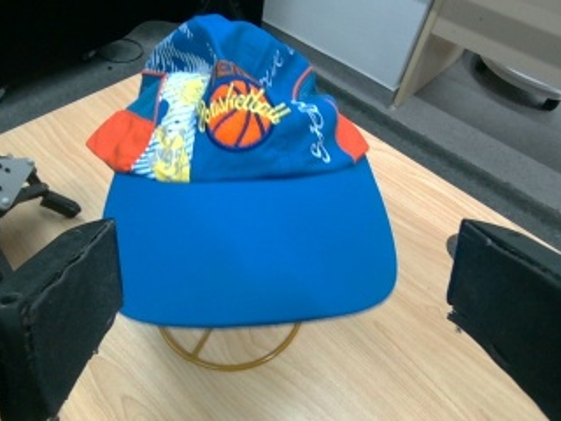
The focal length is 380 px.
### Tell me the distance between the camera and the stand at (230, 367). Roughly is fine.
35 centimeters

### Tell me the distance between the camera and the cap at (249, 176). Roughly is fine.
18 centimeters

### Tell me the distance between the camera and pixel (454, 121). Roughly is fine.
158 centimeters

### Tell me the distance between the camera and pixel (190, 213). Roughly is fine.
17 centimeters

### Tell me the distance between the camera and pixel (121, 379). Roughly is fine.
34 centimeters

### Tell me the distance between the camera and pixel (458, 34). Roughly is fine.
132 centimeters

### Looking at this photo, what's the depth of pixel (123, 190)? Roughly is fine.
20 centimeters

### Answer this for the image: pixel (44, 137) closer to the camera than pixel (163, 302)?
no

